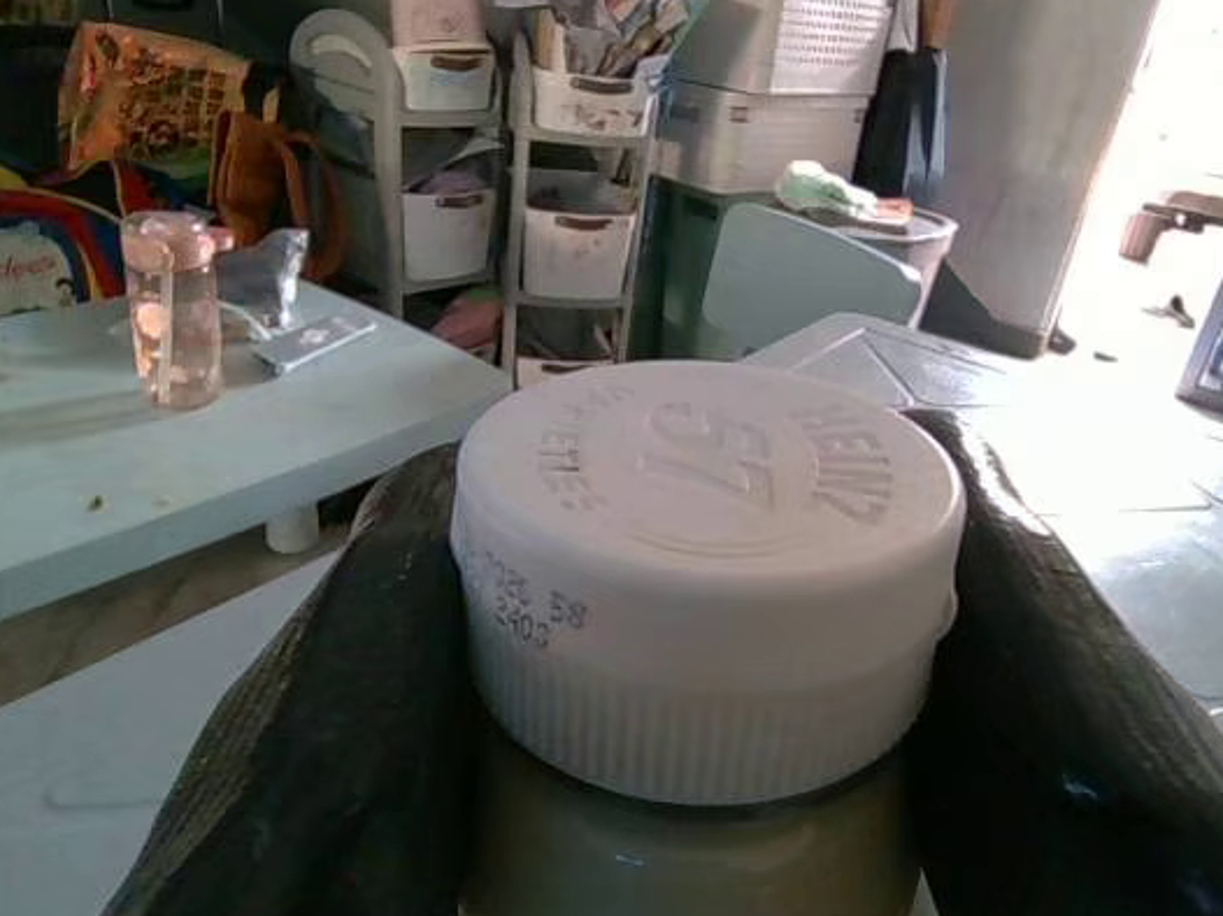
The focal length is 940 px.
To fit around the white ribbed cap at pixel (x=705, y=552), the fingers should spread 3 cm.
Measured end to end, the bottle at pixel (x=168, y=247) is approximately 18 cm.
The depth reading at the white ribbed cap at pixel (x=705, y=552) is 6 cm.
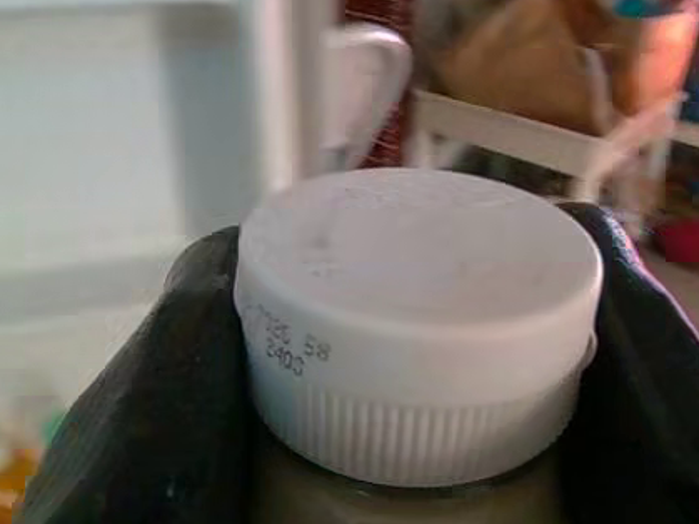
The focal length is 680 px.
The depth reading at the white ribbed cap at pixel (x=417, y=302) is 6 cm.
